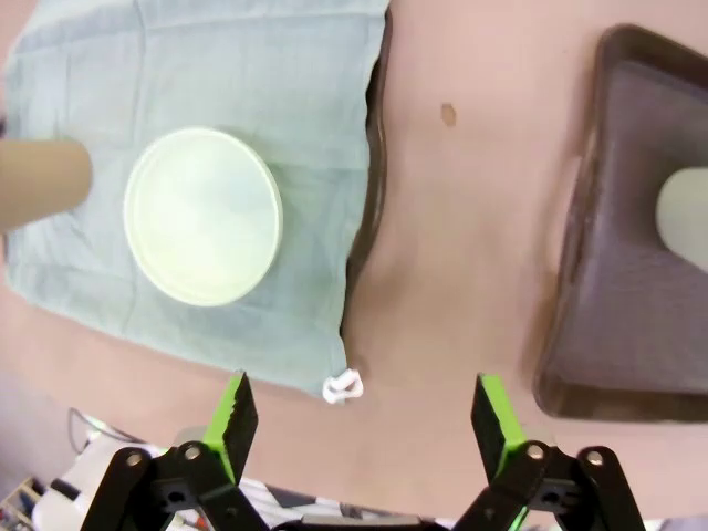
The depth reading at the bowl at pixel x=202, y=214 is 263 millimetres.
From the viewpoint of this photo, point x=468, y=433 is 311 millimetres away.
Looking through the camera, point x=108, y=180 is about 296 millimetres away.
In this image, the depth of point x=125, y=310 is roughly 314 millimetres.
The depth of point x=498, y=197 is 257 millimetres.
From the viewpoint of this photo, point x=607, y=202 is 238 millimetres away.
